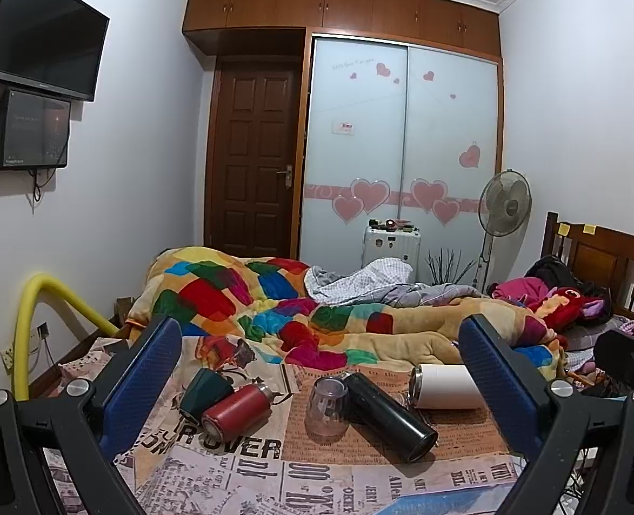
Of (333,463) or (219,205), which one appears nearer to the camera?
(333,463)

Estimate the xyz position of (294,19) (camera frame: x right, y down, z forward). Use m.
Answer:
(-0.170, -1.738, 1.983)

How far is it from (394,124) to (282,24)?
1.128m

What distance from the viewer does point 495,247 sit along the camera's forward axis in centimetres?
230.5

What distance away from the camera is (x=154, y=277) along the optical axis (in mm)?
1057

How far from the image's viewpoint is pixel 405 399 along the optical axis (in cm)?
57.4

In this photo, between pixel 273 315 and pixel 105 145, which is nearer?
pixel 273 315

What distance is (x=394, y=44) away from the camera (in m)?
2.031

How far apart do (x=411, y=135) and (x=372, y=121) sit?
0.992 feet

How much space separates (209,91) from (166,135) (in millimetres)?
832

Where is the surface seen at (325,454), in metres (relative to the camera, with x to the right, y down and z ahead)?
(0.012, 0.305, 0.449)

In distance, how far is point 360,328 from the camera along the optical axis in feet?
3.327

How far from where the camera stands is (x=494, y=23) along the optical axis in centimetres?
192.5

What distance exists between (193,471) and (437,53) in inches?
106.19

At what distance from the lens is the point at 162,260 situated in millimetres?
1148

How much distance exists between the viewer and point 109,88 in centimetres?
136.1

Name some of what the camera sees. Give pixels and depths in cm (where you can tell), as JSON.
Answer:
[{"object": "patchwork quilt", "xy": [266, 302], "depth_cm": 116.2}, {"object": "clear glass", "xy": [326, 413]}, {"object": "red flask", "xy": [236, 414], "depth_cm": 46.8}, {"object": "yellow padded rail", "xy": [23, 327]}, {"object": "newspaper-print table", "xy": [266, 480], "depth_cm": 39.0}, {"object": "black flask", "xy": [387, 415], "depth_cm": 46.3}]

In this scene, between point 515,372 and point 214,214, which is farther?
point 214,214
